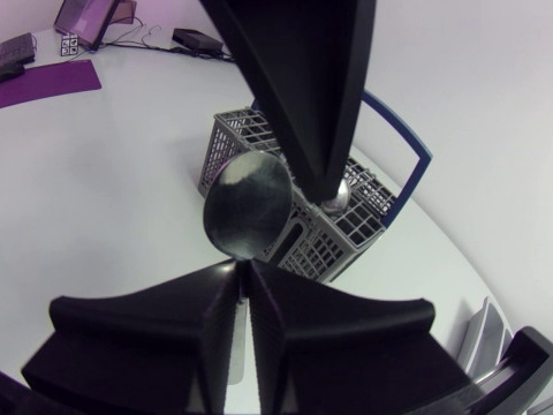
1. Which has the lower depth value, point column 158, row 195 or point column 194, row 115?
point column 158, row 195
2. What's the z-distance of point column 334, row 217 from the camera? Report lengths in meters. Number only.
0.239
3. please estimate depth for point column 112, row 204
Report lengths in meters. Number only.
0.282
